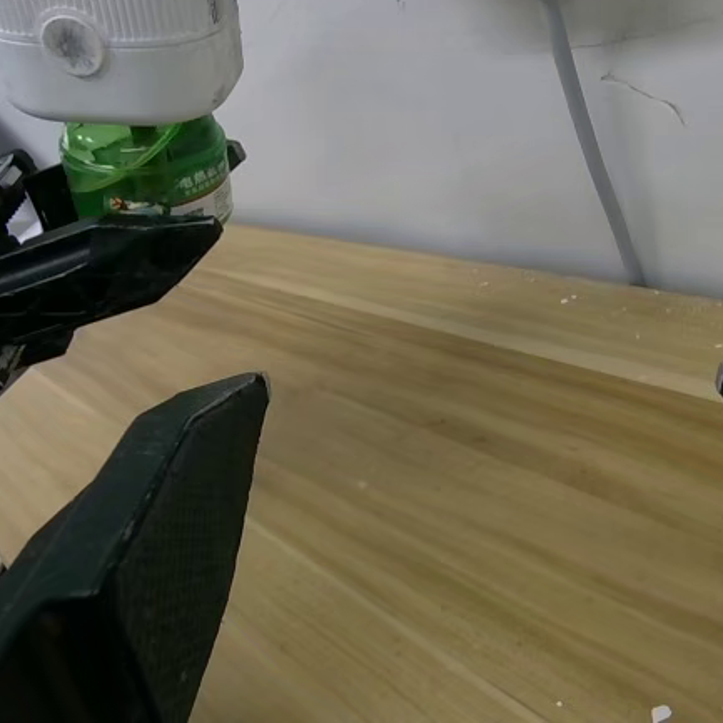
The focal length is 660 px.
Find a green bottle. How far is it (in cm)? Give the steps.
Pixel: (167, 167)
Edges: (67, 177), (227, 168)
Span in the image = sqrt((227 - 67)**2 + (177 - 168)**2) = 160 px
Actual span ~ 4.2 cm
Depth = focal length * actual span / span in the image = 660 * 4.2 / 160 = 17.3 cm
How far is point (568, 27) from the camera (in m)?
0.242
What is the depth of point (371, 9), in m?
0.298
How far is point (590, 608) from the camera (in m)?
0.232
